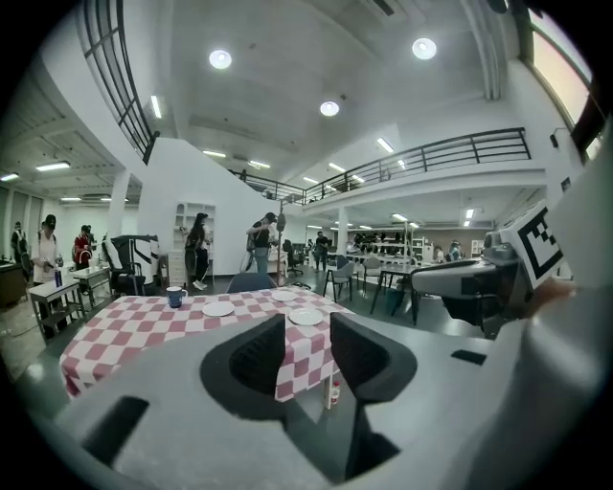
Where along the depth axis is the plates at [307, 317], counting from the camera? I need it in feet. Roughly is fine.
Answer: 2ft
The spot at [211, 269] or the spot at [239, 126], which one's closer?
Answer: the spot at [211, 269]
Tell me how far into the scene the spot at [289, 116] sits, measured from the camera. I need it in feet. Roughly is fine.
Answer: 14ft
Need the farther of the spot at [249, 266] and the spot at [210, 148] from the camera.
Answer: the spot at [210, 148]
